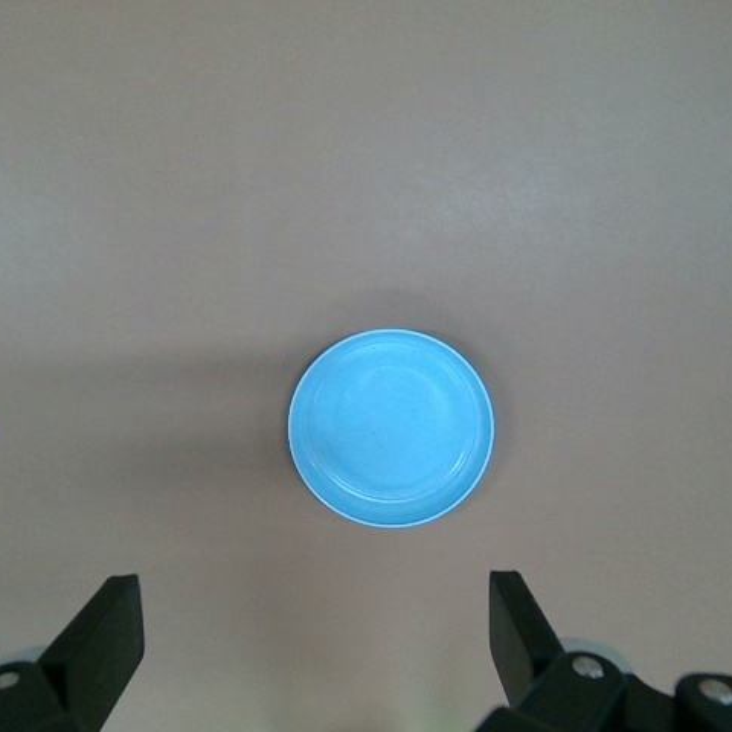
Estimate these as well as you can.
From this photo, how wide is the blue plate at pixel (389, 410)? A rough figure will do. ~198 mm
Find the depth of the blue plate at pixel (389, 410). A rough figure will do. ~589 mm
